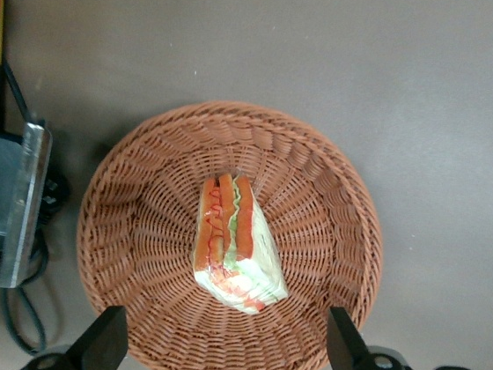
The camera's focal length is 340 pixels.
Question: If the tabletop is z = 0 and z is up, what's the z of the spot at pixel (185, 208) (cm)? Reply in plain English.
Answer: Its height is 1.7cm.

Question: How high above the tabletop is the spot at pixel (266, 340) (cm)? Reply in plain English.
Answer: Its height is 2.1cm.

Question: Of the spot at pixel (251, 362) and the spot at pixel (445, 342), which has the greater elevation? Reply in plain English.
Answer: The spot at pixel (251, 362) is higher.

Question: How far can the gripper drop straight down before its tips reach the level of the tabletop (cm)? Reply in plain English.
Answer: The drop is 21.0cm.

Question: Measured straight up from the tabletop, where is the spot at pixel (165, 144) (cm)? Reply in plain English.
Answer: Its height is 3.5cm.

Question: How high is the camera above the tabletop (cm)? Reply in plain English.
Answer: The camera is at 35.8cm.

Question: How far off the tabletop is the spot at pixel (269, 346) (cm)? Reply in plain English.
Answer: Its height is 2.7cm.

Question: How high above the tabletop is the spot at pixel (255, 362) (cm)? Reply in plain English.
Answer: Its height is 3.7cm.

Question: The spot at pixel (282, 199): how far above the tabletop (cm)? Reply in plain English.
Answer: Its height is 1.9cm.

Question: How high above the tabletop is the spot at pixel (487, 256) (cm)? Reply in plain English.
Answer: It's 0.0cm up.

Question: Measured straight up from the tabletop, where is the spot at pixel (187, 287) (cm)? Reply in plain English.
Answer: It's 1.6cm up.

